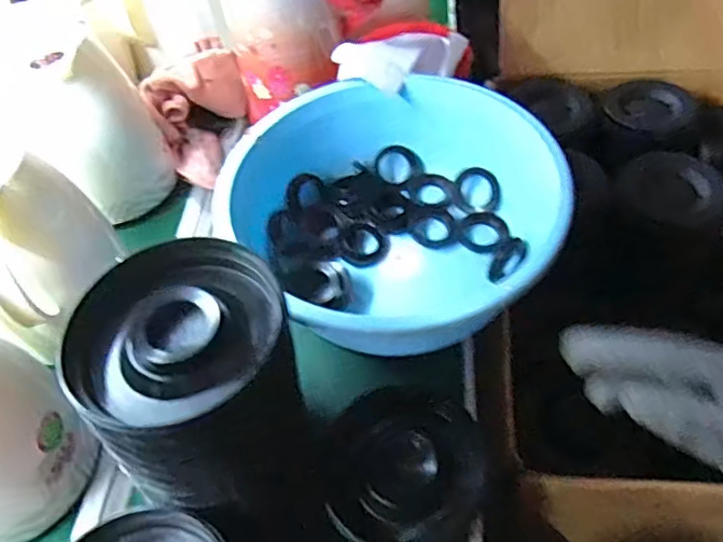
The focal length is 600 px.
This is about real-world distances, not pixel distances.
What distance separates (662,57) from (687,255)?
380mm

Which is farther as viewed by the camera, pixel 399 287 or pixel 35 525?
pixel 399 287

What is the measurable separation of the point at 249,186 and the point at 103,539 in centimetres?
37.8

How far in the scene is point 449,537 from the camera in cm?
55.4

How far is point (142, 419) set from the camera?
417mm

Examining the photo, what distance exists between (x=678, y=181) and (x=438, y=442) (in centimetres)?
54.8

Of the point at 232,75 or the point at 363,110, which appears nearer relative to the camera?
the point at 363,110

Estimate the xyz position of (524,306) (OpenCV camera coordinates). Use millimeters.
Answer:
(284, 61, 1038)

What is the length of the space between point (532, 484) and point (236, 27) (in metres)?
0.663

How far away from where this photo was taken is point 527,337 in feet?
3.423

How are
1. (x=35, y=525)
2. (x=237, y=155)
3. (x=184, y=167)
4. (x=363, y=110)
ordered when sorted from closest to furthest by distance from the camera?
(x=35, y=525) → (x=237, y=155) → (x=363, y=110) → (x=184, y=167)

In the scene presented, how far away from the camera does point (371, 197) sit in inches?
31.40

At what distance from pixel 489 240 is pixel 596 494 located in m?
0.307

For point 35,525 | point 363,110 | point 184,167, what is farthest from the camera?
point 184,167

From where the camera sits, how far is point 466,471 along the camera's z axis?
586 mm

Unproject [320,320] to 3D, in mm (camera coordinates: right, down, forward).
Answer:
(-37, 45, 557)

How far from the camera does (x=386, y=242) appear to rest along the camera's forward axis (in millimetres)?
758

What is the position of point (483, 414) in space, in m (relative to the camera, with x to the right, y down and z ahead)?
(0.129, 0.150, 0.635)

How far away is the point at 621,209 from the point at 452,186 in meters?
0.307

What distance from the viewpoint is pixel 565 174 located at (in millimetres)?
630

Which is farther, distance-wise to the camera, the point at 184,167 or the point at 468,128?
the point at 184,167

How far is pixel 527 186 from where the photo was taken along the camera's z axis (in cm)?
71.9

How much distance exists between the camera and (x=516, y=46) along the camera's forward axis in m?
1.028
